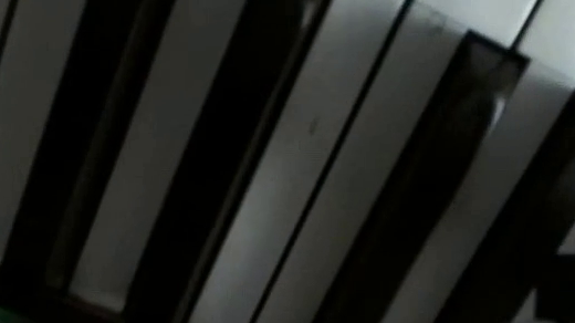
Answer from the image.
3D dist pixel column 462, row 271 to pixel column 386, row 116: 1.6 inches
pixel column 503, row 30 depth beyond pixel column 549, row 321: 1.0 inches
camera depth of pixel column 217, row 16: 6.9 inches
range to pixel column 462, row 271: 7.3 inches
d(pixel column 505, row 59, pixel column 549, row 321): 2.2 inches
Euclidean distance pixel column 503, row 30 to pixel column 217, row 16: 2.3 inches
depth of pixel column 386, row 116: 6.9 inches
